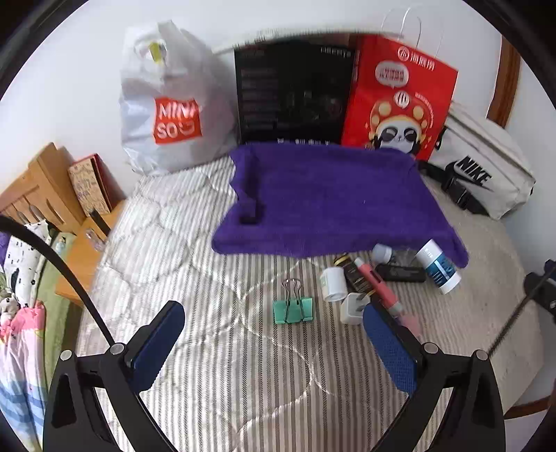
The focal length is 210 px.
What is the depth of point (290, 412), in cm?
15.9
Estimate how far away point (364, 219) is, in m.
0.299
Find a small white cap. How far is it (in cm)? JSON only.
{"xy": [381, 252], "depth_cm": 24.7}
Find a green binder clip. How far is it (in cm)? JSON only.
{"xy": [293, 309], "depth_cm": 21.7}
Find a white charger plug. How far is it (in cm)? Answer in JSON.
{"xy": [353, 308], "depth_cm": 20.0}
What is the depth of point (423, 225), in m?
0.293
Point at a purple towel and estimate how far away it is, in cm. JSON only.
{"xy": [323, 198], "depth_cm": 32.4}
